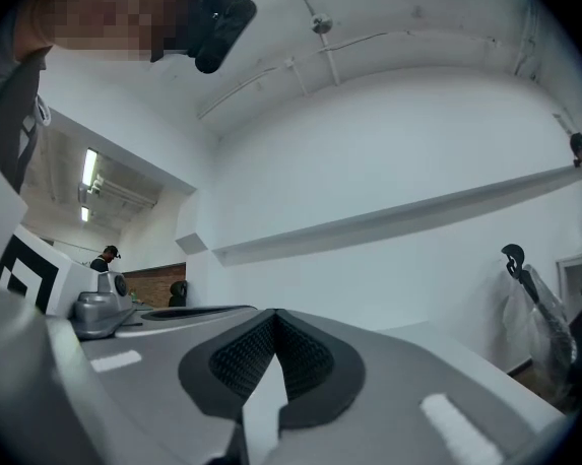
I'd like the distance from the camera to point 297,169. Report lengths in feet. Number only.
4.0
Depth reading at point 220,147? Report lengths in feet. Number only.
6.0
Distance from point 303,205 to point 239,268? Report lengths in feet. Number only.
2.8
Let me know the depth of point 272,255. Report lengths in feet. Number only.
4.2
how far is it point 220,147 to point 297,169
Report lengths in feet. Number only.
4.4
